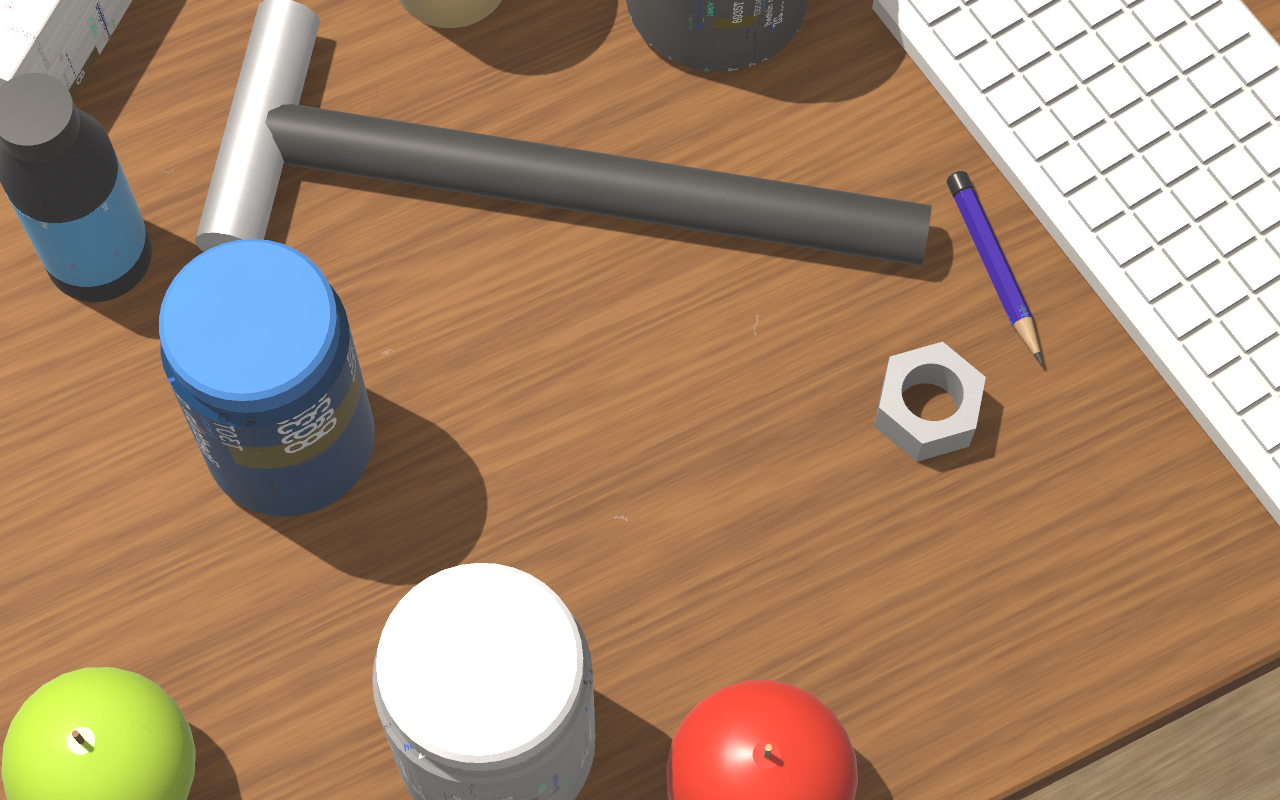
### Give me the depth of the nut located at (938, 373). Roughly is fine.
I'd estimate 954mm.

### how far between the jar located at (486, 688) and the bottle located at (70, 191)
Roughly is fine.
Roughly 255mm.

### What's the depth of the point at (279, 479) in this frame? Roughly is fine.
898mm.

### the depth at the bottle located at (70, 191)? Roughly is fine.
Roughly 894mm.

### Depth difference? the point at (458, 246) vs. the jar located at (486, 688). Roughly is fine.
Just about 189mm.

